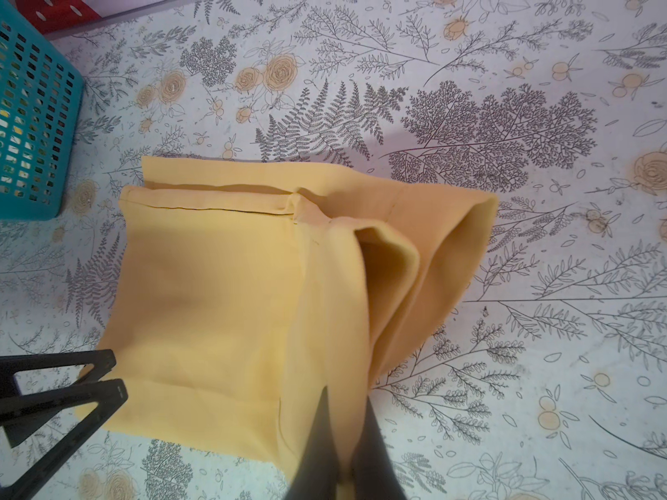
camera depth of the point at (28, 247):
38.7cm.
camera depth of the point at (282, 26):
30.7cm.
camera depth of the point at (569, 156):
20.3cm.
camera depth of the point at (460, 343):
21.1cm.
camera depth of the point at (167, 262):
30.0cm.
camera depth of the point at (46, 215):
36.0cm.
